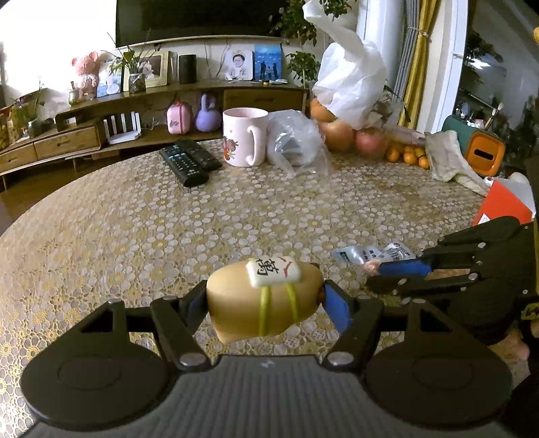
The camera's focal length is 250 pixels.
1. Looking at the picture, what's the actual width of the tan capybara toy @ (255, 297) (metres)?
Roughly 0.042 m
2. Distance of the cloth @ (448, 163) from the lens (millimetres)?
Roughly 532 mm
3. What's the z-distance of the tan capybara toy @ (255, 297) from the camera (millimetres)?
Roughly 118 mm
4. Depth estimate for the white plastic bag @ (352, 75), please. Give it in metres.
Roughly 0.377 m
